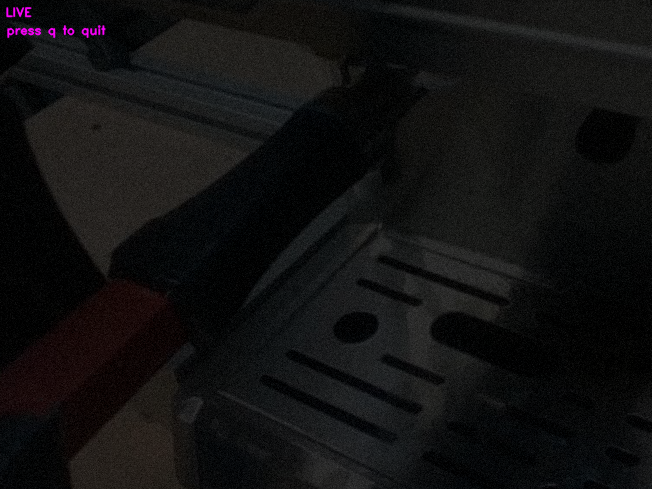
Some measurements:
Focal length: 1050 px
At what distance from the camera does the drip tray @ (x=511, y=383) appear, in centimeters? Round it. 39
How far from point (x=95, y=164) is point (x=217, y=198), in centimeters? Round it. 45
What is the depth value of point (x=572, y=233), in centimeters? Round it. 41
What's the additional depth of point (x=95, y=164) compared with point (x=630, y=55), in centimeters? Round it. 51
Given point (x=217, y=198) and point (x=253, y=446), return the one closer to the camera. point (x=217, y=198)
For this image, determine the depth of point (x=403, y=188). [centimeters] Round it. 46
